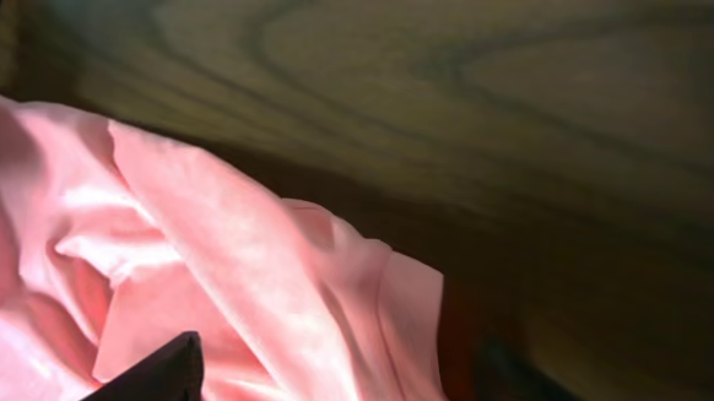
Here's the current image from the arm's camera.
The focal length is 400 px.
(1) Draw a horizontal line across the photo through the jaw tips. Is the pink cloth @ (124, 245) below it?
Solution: no
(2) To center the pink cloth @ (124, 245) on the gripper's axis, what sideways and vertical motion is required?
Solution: left 10.7 cm and down 2.4 cm
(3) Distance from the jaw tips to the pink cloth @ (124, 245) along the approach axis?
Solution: 10.3 cm
